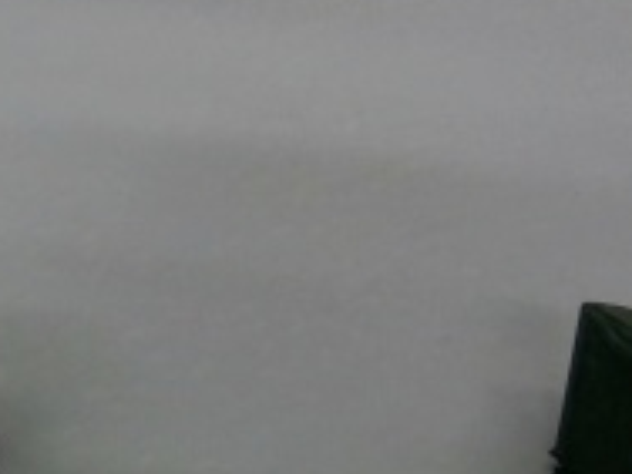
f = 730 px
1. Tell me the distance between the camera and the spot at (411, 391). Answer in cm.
Its depth is about 11.3 centimeters.
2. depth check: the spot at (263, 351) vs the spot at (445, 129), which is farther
The spot at (445, 129) sits farther back.
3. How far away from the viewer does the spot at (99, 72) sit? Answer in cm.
I'd say 14.1 centimeters.
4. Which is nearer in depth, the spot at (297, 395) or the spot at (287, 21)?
Pretty sure it's the spot at (297, 395).
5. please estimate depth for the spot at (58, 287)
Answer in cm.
Approximately 11.5 centimeters.
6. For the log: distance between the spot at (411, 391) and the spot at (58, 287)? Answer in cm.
Roughly 5.9 centimeters.
